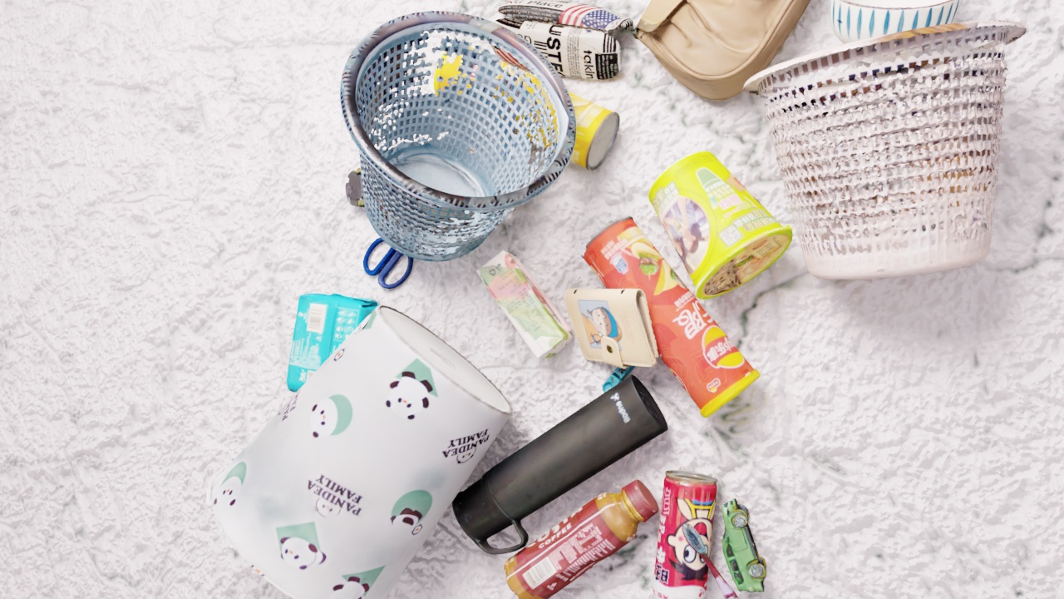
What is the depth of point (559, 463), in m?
0.779
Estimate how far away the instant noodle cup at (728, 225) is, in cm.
77.3
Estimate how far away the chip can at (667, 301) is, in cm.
79.1
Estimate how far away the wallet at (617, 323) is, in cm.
79.7
